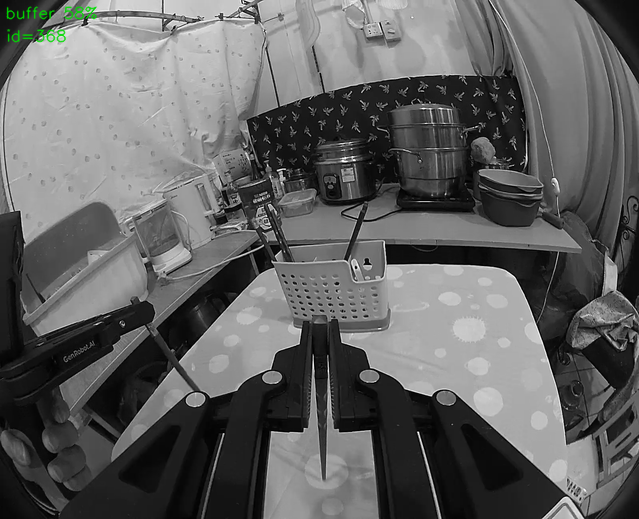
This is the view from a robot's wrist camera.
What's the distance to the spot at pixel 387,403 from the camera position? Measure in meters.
0.063
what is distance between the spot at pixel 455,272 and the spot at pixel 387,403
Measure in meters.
0.546
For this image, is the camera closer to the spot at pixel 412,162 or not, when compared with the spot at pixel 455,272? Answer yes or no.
no
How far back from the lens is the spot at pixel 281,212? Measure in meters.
1.033
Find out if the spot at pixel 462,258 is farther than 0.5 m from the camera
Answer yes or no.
yes
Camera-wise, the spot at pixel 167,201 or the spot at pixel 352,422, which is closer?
spot at pixel 352,422
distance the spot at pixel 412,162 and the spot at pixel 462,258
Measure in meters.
0.357
